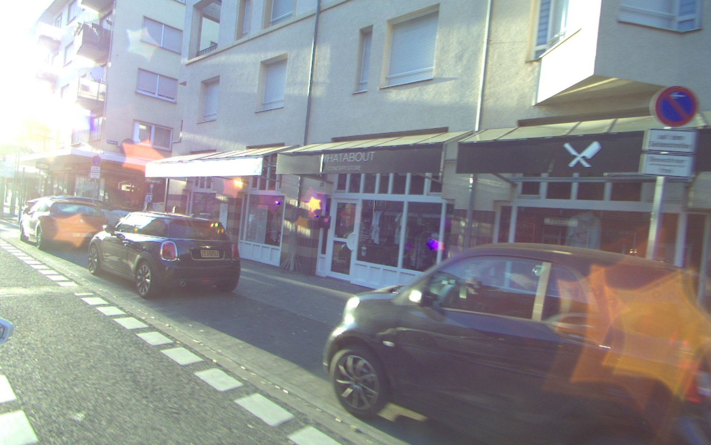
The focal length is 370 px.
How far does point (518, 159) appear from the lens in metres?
5.74

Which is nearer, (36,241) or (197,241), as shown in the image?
(197,241)

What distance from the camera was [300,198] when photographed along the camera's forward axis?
10.5 m

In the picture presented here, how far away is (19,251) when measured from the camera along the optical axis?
10892 millimetres

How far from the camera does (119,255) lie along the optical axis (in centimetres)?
700

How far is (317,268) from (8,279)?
649cm

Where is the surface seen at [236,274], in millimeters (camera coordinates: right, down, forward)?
(-2272, 767, 6852)

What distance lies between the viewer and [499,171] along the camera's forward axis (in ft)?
19.3

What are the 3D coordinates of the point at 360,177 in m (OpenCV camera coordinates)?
(0.07, -1.11, 7.69)

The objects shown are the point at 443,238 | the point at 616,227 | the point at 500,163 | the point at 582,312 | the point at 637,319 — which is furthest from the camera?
the point at 616,227

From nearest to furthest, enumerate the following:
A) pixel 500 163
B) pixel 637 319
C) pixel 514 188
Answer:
pixel 637 319 < pixel 500 163 < pixel 514 188

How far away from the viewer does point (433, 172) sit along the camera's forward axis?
6.61 metres

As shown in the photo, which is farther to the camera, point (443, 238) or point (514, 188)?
point (443, 238)

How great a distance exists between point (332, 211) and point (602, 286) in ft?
27.2

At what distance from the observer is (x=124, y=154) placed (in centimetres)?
2192

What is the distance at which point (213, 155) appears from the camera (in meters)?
14.2

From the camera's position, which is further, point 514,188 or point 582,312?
point 514,188

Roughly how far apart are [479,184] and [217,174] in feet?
25.4

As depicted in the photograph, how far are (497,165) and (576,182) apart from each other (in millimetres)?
1343

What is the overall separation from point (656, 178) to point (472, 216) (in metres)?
3.72

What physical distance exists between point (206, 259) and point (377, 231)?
432 centimetres

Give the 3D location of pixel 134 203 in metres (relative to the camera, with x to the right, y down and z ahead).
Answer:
(-13.79, -1.70, 22.62)

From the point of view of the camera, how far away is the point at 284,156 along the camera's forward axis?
11.2 m
